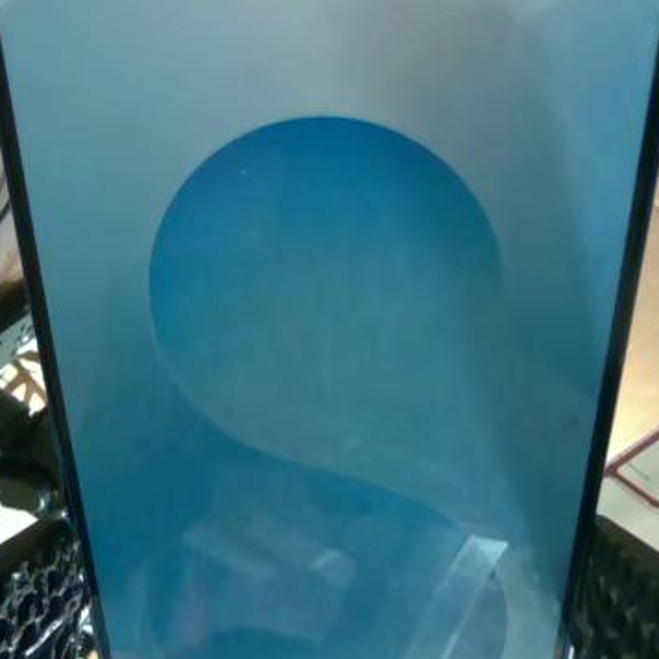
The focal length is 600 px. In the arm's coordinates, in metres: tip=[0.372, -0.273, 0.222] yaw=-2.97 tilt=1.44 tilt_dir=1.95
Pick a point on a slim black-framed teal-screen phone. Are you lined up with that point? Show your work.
Slim black-framed teal-screen phone: pixel (327, 333)
Spot straight below the gripper: left of the picture
Error right in the picture ~ 0.031 m
Error up in the picture ~ 0.010 m
Picture right, in the arm's axes = (cos(yaw), sin(yaw)) = (cos(-2.97), sin(-2.97)) = (-0.985, -0.171)
Picture up, in the arm's axes = (-sin(yaw), cos(yaw)) = (0.171, -0.985)
Move = error right * picture right + error up * picture up = 0.031 * (-0.985, -0.171) + 0.010 * (0.171, -0.985) = (-0.029, -0.015) m
Target = tip + move = (0.372, -0.273) + (-0.029, -0.015) = (0.343, -0.288) m
Distance to move = sqrt((-0.029)**2 + (-0.015)**2) = 0.033 m
Lined up (within 0.02 m)? 0.033 >= 0.02, so no
